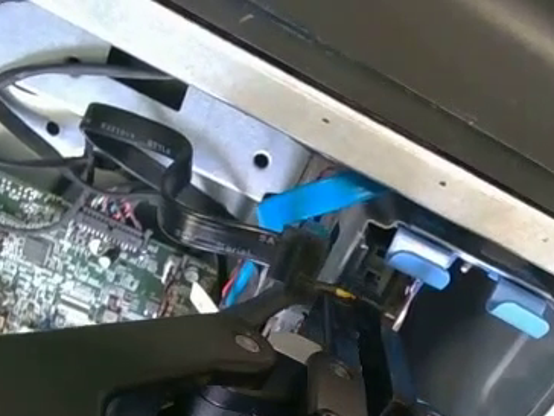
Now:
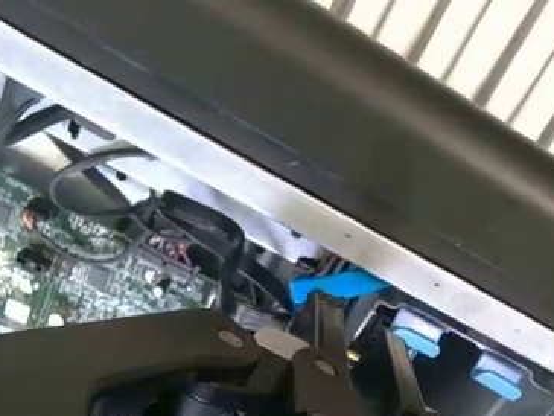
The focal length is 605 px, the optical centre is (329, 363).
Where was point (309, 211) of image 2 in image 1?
[274, 89]
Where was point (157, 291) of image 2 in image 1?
[104, 263]
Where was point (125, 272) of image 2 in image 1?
[65, 242]
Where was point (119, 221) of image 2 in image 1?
[55, 183]
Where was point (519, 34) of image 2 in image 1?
out of view
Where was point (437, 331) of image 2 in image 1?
[444, 257]
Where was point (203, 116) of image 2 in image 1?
out of view
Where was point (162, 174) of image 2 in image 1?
[90, 97]
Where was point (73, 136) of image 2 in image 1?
out of view
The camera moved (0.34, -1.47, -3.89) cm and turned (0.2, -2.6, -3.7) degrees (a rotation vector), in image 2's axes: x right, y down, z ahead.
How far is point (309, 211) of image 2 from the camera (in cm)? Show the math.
In image 1: (274, 89)
Lens distortion: small
Without the rotation = (274, 89) rotated by (-0.2, 2.6, 3.7) degrees = (319, 90)
Parallax in y = 90 - 211 = -121 px
Pixels from centre = 90 - 363 = -273 px
Depth = (focal length * move down - pixels from centre * move ahead) / parallax = (605 * (-1.47) - (-273) * (-3.89)) / (-121) = (-889.35 - 1061.97) / (-121) = -1951.32 / (-121) = 16.1 cm
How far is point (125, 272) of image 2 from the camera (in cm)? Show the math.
In image 1: (65, 242)
Lens distortion: small
Without the rotation = (65, 242) rotated by (-0.2, 2.6, 3.7) degrees = (105, 231)
Parallax in y = 231 - 272 = -41 px
Pixels from centre = 231 - 363 = -132 px
Depth = (focal length * move down - pixels from centre * move ahead) / parallax = (605 * (-1.47) - (-132) * (-3.89)) / (-41) = (-889.35 - 513.48) / (-41) = -1402.83 / (-41) = 34.2 cm
